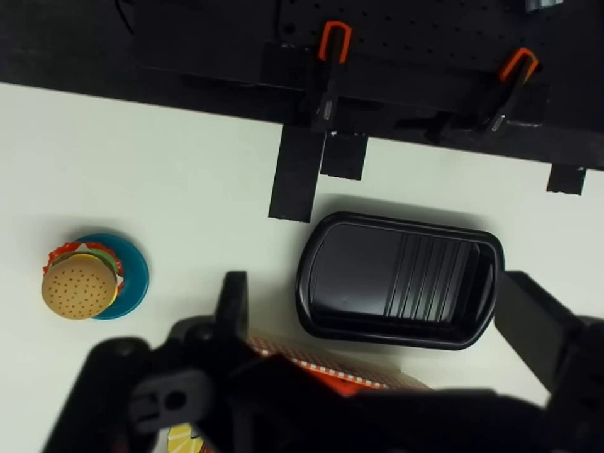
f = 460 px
The depth gap between the toy burger seen at (78,286) and the farther black tray seen at (353,270) is 12.3 cm.
In camera coordinates, the surface at (44,202) has a depth of 48.2 cm.
In this image, the depth of the surface at (308,209) is roughly 54.1 cm.
The surface at (13,224) sits 48.0 cm from the camera.
The surface at (237,231) lies at roughly 53.0 cm from the camera.
